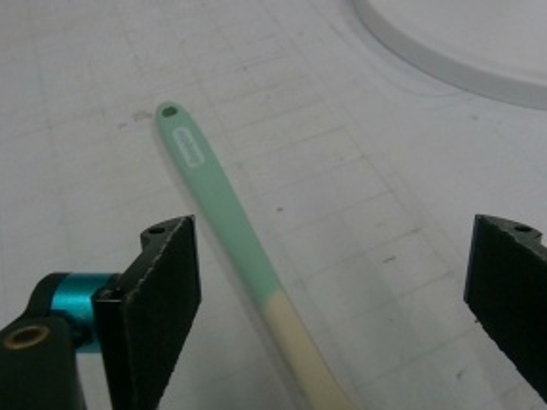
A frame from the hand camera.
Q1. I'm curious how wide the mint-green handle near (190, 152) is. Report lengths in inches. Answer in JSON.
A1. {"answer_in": 0.6}

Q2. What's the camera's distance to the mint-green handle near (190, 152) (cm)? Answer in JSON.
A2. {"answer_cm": 17.1}

